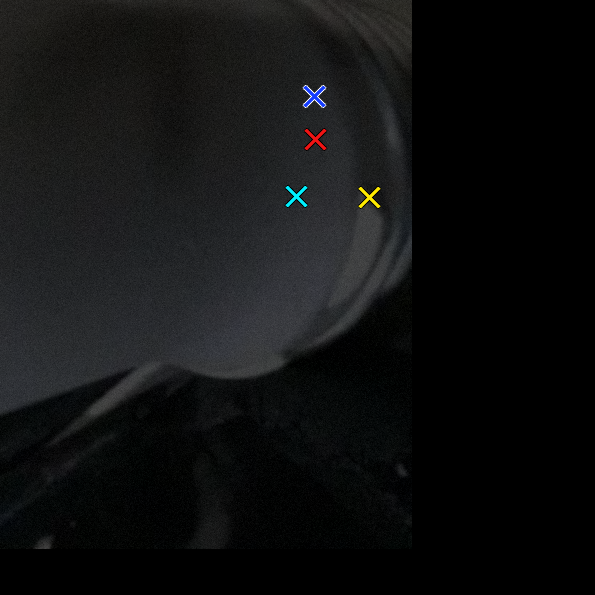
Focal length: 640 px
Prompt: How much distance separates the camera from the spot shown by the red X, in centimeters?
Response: 7.1 cm

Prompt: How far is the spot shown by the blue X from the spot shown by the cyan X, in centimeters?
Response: 1.2 cm

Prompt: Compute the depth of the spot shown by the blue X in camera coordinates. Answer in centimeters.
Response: 7.2 cm

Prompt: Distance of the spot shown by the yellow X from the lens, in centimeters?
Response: 7.3 cm

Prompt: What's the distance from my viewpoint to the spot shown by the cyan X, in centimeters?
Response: 7.1 cm

